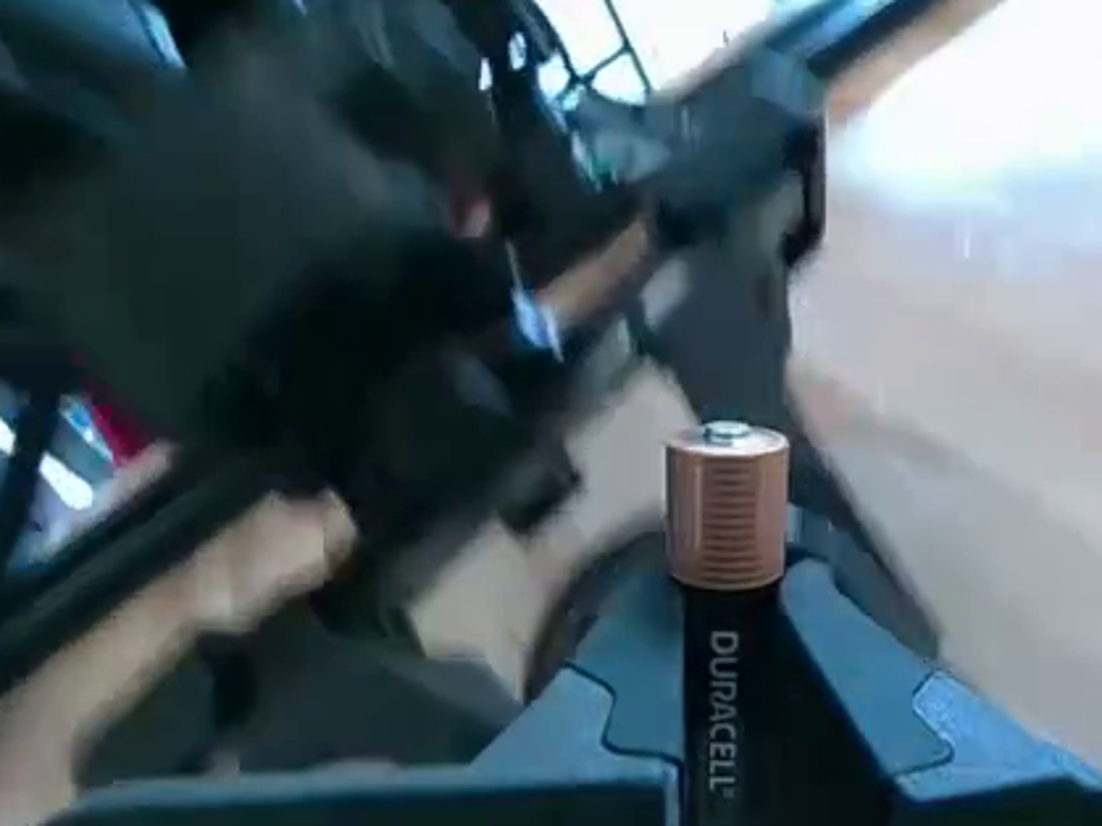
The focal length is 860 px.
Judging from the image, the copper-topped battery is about 1.9 centimetres long.
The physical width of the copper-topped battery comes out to 1.3 centimetres.
